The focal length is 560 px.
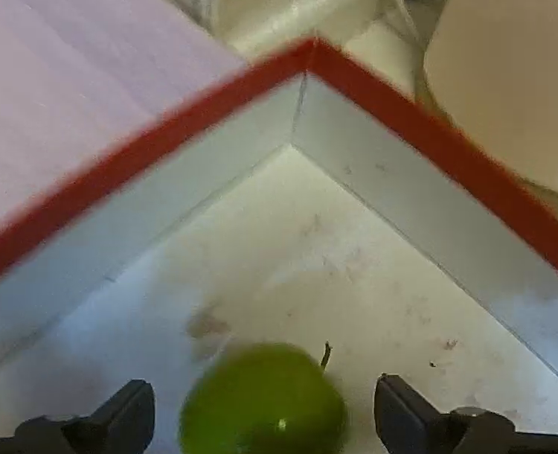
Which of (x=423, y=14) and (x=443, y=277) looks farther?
(x=423, y=14)

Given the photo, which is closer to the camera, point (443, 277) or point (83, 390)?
point (83, 390)

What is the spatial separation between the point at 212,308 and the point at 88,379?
0.182ft

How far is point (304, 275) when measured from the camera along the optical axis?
228mm

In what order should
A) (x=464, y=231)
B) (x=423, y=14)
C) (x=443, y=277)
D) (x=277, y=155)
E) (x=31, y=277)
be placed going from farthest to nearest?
(x=423, y=14) > (x=277, y=155) > (x=443, y=277) > (x=464, y=231) > (x=31, y=277)

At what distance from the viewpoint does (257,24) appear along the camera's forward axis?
0.288 m

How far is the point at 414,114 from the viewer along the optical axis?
203 mm

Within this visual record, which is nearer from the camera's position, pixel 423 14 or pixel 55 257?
pixel 55 257

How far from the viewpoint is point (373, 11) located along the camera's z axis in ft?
1.231

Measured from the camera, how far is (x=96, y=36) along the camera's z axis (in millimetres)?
241

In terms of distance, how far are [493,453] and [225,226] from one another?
168mm

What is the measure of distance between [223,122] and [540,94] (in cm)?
17.1

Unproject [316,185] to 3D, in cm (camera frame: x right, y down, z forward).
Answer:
(1.7, -1.9, 25.4)

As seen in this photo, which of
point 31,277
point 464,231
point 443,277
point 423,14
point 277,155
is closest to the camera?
point 31,277

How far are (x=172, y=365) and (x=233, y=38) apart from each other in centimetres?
17.0

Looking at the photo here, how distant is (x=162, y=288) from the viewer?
215 millimetres

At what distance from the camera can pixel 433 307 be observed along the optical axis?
0.751ft

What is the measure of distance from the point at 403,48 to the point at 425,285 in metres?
0.211

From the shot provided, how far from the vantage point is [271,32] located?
29.6 centimetres

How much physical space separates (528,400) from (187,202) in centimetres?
16.6

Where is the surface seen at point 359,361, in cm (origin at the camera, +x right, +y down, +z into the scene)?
(3.2, 5.2, 21.1)

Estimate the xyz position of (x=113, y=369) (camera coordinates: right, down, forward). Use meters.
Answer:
(-0.061, 0.052, 0.194)

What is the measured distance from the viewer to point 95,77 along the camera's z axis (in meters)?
0.247
